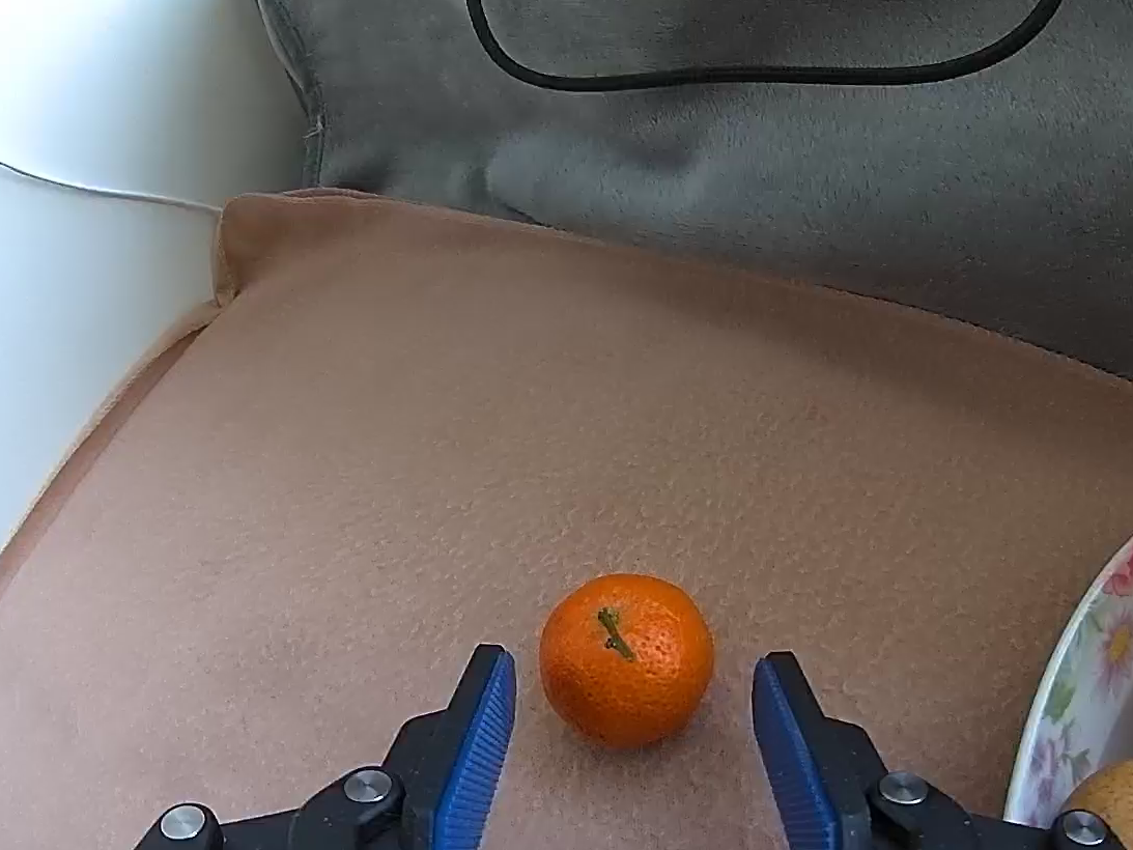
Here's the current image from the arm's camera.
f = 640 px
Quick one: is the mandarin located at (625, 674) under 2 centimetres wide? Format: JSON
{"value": false}
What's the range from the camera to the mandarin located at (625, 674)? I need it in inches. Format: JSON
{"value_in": 4.7}
